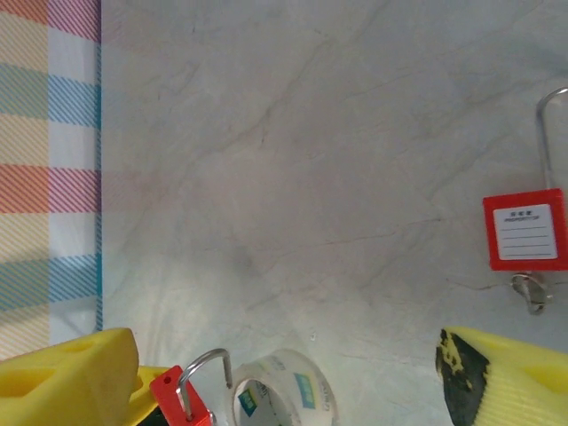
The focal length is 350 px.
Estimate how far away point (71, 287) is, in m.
0.695
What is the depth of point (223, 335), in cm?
42.2
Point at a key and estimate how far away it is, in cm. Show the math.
Position in the image: (531, 291)
Edge pixels: (523, 296), (542, 283)
Apparent span = √((542 - 523)² + (296 - 283)²) = 23 px
Physical span ≈ 1.4 cm
Distance from the camera = focal length × physical span / apparent span = 350 × 1.4 / 23 = 21.3 cm
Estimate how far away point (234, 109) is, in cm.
40.0
